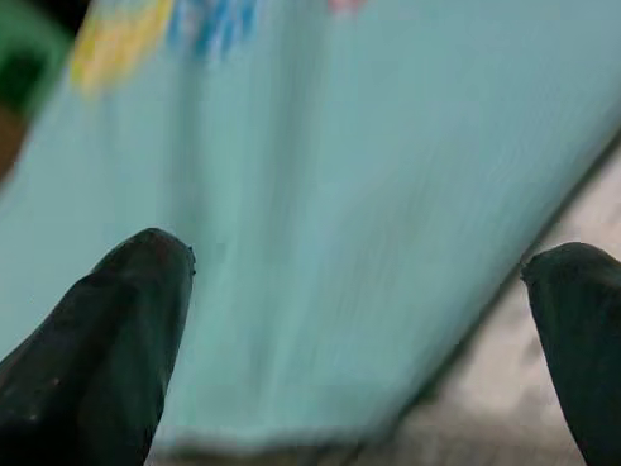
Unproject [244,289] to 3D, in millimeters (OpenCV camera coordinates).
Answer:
(-28, 24, 216)

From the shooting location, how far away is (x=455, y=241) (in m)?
0.167

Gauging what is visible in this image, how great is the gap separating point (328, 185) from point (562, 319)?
0.447 feet

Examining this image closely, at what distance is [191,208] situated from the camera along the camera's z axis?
0.266 meters

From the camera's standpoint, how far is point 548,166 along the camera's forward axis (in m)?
0.164

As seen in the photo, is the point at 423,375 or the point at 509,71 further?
the point at 509,71

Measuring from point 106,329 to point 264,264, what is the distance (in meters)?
0.151

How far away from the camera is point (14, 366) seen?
0.061 metres

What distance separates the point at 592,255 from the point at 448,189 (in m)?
0.090

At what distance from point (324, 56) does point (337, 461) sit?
19.2 centimetres

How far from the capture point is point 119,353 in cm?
6.6

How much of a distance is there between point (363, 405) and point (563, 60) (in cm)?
13.8

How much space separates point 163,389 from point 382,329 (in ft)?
0.309

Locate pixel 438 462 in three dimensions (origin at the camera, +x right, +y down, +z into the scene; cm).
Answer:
(4.2, 7.5, 16.4)

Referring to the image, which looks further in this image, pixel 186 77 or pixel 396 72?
pixel 186 77

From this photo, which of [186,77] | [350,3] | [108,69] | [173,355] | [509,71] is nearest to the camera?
[173,355]

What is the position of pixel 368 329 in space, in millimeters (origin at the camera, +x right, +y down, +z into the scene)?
(20, 33, 171)

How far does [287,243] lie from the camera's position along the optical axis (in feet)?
0.700

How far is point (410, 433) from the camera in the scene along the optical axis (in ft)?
0.541

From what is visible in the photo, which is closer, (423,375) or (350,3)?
(423,375)

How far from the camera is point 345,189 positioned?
208 millimetres

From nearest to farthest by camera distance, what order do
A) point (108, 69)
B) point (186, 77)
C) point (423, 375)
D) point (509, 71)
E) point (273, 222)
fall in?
point (423, 375) < point (509, 71) < point (273, 222) < point (186, 77) < point (108, 69)

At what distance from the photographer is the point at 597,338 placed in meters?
0.078
